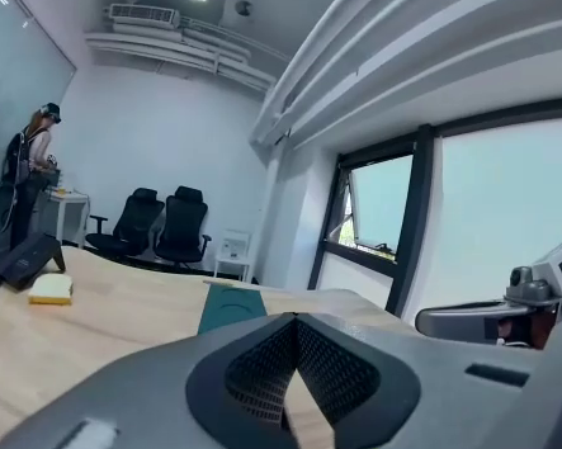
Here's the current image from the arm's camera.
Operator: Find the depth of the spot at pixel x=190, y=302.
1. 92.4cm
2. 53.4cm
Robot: 2. 53.4cm
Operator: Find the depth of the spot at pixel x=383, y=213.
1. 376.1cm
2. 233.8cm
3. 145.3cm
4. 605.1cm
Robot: 3. 145.3cm
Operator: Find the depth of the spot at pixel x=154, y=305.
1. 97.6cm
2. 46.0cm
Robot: 2. 46.0cm
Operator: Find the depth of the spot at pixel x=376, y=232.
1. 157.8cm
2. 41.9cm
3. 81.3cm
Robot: 1. 157.8cm
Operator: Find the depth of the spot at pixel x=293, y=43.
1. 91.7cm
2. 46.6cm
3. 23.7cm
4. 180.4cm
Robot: 4. 180.4cm
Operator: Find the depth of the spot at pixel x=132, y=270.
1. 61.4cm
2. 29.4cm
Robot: 1. 61.4cm
